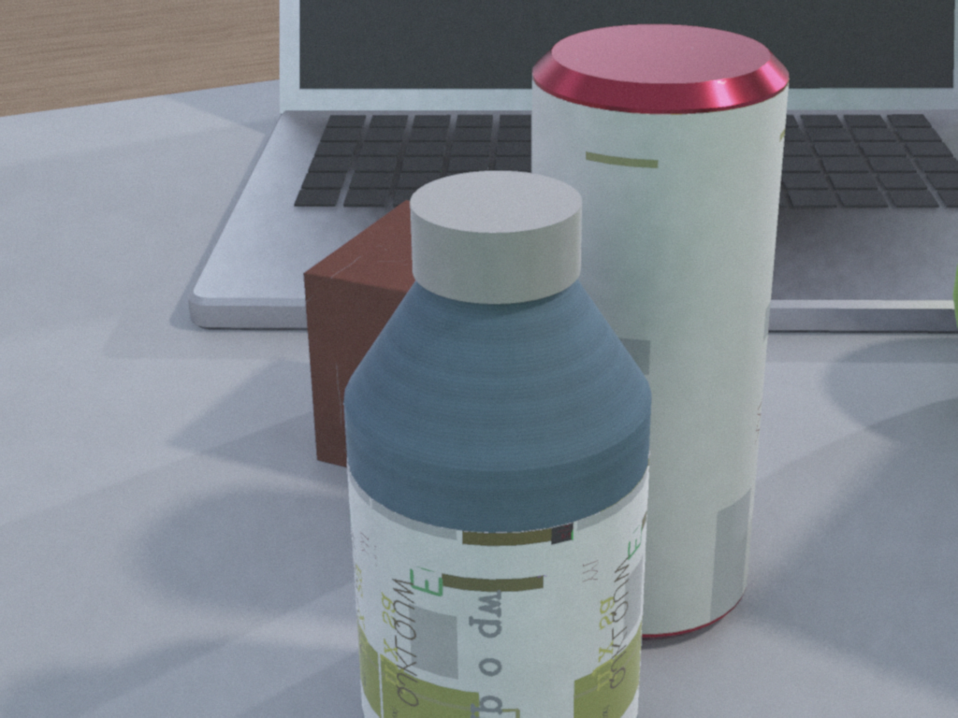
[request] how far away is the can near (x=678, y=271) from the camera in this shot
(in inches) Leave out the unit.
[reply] 11.9
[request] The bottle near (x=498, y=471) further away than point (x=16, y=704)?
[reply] no
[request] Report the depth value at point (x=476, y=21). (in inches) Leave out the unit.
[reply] 26.5
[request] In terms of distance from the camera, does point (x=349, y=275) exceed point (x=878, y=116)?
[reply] no
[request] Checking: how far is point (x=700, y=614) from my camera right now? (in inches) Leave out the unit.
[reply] 13.6
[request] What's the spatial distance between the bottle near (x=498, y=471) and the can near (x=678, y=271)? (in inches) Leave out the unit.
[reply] 2.9
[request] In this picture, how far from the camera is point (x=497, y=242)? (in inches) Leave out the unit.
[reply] 9.8
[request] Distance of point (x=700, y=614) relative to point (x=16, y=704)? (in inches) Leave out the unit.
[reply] 6.1
